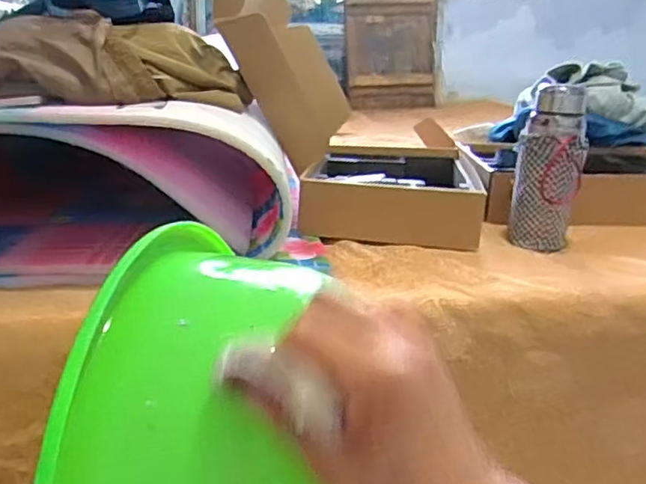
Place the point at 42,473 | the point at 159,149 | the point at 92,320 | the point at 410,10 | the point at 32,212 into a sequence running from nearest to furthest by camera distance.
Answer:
1. the point at 42,473
2. the point at 92,320
3. the point at 159,149
4. the point at 32,212
5. the point at 410,10

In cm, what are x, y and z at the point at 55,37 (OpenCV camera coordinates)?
(-34.6, -26.5, 72.6)

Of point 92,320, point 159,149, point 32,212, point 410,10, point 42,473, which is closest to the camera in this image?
point 42,473

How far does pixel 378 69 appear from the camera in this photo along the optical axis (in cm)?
229.7

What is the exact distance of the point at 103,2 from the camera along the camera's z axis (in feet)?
2.520

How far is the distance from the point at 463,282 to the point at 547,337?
106mm

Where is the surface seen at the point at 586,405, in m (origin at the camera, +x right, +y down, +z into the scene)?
(0.299, 0.187, 0.747)

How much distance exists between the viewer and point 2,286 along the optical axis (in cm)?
71.1

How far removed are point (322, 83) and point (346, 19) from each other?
1237 mm

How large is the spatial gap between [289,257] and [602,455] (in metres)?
0.435

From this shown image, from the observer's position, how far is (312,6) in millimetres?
2303

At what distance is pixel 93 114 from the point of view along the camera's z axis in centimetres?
68.4

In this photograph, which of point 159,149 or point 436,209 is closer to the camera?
point 159,149

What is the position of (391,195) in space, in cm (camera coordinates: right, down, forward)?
(9.4, -6.8, 87.5)

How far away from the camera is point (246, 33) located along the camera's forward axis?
801 millimetres

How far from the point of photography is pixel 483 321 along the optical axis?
695 millimetres

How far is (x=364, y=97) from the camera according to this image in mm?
2355

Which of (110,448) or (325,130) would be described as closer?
(110,448)

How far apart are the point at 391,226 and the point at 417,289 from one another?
178 mm

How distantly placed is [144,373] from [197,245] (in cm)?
15.8

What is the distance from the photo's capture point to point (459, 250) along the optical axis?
0.870m

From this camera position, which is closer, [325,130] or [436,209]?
[436,209]

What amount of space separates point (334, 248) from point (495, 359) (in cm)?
26.0
